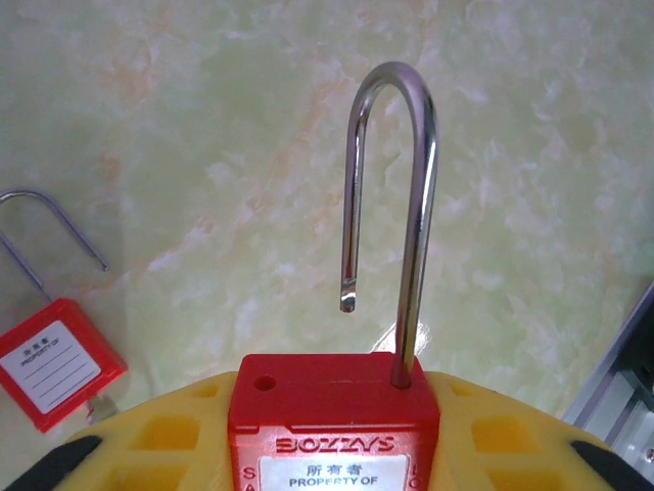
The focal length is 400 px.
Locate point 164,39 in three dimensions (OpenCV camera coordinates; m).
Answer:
(-0.094, -0.118, 0.229)

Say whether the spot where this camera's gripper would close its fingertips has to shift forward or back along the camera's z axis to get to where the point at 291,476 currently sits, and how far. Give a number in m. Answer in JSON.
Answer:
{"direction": "back", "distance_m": 0.024}

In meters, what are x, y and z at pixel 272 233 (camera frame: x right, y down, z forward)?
(-0.032, -0.007, 0.234)

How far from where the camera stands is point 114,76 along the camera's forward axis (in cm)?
21.8

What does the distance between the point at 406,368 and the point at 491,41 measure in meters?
0.318

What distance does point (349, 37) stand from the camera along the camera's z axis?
0.885ft

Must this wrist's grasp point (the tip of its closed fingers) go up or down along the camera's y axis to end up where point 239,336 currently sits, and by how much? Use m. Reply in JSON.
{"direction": "down", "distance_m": 0.020}

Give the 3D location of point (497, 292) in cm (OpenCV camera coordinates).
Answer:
(11.9, 3.3, 28.0)

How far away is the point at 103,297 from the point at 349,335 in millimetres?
136

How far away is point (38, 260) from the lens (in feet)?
0.640

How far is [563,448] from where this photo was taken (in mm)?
61

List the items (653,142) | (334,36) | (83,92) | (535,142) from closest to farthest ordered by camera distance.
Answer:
(83,92) < (334,36) < (535,142) < (653,142)

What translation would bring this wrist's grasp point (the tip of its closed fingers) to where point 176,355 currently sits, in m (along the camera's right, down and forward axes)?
(-0.080, 0.028, 0.114)

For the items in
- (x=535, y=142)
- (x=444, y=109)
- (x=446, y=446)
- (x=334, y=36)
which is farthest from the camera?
(x=535, y=142)

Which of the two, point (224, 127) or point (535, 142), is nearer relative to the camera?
point (224, 127)

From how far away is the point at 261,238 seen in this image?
23.2 centimetres

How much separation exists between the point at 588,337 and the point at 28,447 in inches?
14.03

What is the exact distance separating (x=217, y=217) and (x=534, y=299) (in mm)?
229

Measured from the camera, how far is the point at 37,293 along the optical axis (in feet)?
0.634

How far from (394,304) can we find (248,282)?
0.303 ft

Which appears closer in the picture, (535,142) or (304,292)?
(304,292)

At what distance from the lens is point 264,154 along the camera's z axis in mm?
239

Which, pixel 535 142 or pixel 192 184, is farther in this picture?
pixel 535 142

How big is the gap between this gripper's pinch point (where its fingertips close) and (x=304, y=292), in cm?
14.1

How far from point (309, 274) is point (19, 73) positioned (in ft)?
0.603

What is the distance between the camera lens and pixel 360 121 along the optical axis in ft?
0.288

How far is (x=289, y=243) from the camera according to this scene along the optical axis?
23.7 cm
